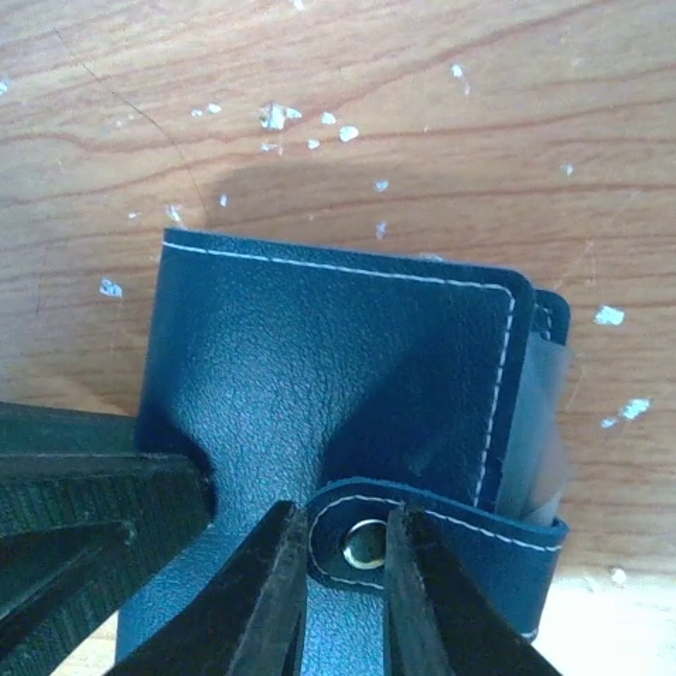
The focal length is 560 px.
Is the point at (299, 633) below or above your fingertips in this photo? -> below
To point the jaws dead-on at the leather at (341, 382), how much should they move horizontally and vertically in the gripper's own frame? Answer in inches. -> 0.1 left; 0.8 up
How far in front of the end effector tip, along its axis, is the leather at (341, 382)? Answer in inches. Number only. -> 0.5
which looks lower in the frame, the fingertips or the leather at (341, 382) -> the fingertips
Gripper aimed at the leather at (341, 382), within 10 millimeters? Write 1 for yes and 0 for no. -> 0
